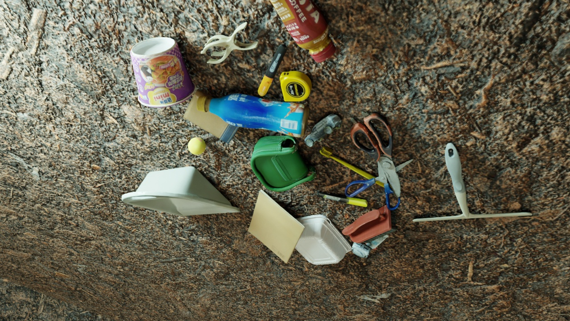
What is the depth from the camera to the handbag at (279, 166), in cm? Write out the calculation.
Opposite edges: (251, 169), (314, 169)
Actual span across the line of sight ≈ 13.8 cm
Span in pixels = 314 - 251 = 63 px
Focal length ≈ 410 px
Distance from the camera = focal length · actual span / span in pixels = 410 · 13.8 / 63 = 89.8 cm
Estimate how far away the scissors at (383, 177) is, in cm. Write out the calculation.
Opposite edges: (345, 186), (400, 202)
Actual span across the line of sight ≈ 12.2 cm
Span in pixels = √((400 - 345)² + (202 - 186)²) = 57 px
Distance from the camera = focal length · actual span / span in pixels = 410 · 12.2 / 57 = 87.8 cm
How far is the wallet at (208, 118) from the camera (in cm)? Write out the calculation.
Opposite edges: (190, 101), (237, 130)
Actual span across the line of sight ≈ 11.7 cm
Span in pixels = √((237 - 190)² + (130 - 101)²) = 55 px
Distance from the camera = focal length · actual span / span in pixels = 410 · 11.7 / 55 = 87.2 cm
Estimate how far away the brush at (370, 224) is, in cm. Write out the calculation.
Opposite edges: (342, 233), (390, 211)
Actual span across the line of sight ≈ 12.9 cm
Span in pixels = √((390 - 342)² + (233 - 211)²) = 53 px
Distance from the camera = focal length · actual span / span in pixels = 410 · 12.9 / 53 = 99.8 cm
